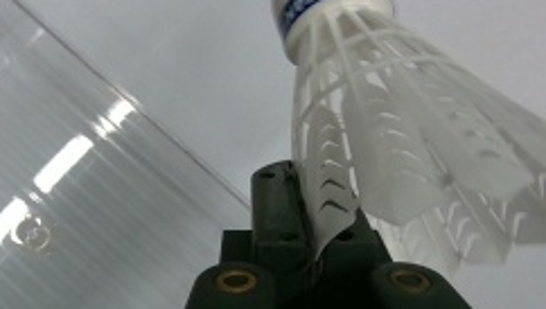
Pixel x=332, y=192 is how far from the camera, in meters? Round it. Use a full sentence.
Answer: Looking through the camera, pixel x=332, y=192 is about 0.09m away.
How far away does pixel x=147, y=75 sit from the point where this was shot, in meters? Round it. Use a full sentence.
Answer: Seen from the camera, pixel x=147, y=75 lies at a depth of 0.29m.
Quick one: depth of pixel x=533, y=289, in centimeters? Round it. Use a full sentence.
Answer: In camera coordinates, pixel x=533, y=289 has a depth of 30cm.
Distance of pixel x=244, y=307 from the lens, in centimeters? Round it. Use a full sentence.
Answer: The distance between the lens and pixel x=244, y=307 is 7cm.
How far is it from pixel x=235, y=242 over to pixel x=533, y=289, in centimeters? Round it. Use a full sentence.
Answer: In the real scene, pixel x=235, y=242 and pixel x=533, y=289 are separated by 28cm, point to point.
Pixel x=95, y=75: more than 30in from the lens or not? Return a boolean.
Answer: false
